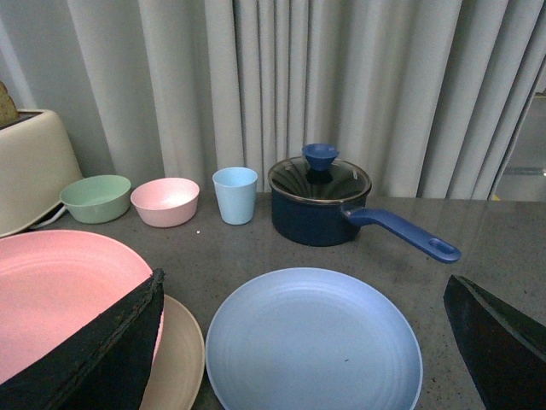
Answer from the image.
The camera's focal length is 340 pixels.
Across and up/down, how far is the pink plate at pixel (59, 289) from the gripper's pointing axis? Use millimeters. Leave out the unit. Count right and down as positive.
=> -239, +187
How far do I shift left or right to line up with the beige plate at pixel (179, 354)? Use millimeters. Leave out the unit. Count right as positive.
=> -105
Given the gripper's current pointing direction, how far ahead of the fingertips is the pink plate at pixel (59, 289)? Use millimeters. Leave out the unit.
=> 194
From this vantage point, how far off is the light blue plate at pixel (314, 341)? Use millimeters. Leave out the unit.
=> 382
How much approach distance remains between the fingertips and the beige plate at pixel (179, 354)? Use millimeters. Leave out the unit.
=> 151
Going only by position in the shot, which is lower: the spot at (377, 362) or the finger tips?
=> the spot at (377, 362)
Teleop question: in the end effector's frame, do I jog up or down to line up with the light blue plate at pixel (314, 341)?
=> down
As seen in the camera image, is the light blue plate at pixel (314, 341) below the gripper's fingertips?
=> yes
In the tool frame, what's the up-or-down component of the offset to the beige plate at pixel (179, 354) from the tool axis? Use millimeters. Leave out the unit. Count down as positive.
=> +235
